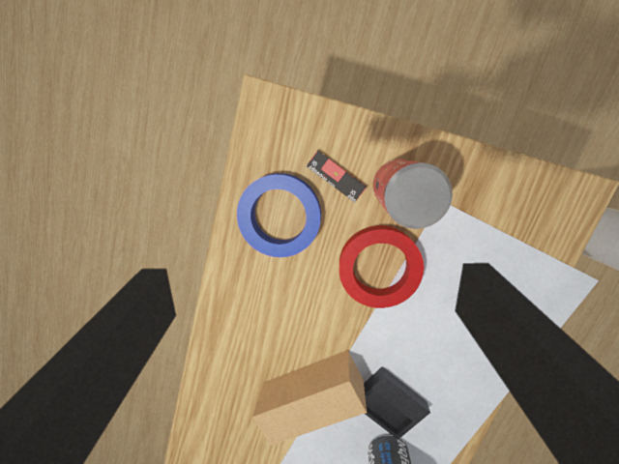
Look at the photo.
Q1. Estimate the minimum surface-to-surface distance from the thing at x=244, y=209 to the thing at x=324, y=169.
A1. Approximately 1.9 cm.

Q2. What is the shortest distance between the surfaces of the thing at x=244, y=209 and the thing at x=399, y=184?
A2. Approximately 7.5 cm.

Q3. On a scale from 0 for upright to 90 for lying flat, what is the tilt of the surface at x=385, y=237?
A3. Approximately 90 degrees.

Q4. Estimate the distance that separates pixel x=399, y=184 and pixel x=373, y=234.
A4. Approximately 12.4 cm.

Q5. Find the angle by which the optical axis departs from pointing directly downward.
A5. Approximately 15 degrees.

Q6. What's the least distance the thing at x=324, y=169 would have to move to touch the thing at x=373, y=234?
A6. Approximately 4.0 cm.

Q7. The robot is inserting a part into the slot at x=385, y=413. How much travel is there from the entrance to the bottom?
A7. Approximately 1.1 cm.

